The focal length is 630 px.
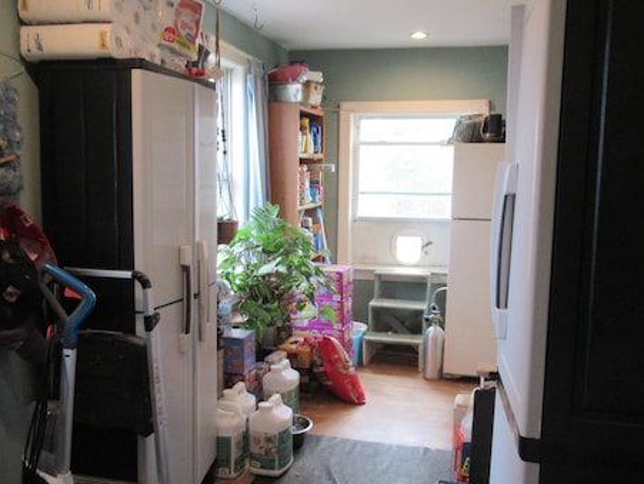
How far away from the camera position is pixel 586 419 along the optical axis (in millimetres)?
1158

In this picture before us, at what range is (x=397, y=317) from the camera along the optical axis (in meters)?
5.44

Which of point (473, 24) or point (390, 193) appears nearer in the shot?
point (473, 24)

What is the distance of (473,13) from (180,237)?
2.58 metres

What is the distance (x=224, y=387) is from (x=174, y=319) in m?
0.91

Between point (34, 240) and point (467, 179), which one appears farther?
point (467, 179)

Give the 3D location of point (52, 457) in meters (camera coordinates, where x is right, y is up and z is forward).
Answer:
(-0.83, -0.66, 1.87)

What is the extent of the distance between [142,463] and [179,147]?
122cm

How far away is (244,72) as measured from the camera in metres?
4.28

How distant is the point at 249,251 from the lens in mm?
3874

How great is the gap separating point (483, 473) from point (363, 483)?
112 centimetres

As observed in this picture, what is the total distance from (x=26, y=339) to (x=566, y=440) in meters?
1.62

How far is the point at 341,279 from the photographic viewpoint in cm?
455

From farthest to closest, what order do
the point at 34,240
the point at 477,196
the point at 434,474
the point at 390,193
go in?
the point at 390,193 > the point at 477,196 > the point at 434,474 > the point at 34,240

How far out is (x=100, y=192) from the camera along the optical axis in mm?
2227

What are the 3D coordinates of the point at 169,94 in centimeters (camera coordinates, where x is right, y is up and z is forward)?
(-57, 55, 235)

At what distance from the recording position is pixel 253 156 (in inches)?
169

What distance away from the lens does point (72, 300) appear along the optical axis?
2.27 m

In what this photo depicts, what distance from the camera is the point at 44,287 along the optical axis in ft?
6.24

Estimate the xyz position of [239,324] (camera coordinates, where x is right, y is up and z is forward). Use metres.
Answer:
(-0.48, -0.48, 3.63)

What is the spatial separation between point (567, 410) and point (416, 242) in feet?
13.9

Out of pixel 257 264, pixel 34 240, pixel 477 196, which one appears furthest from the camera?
pixel 477 196

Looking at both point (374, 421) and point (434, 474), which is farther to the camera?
point (374, 421)
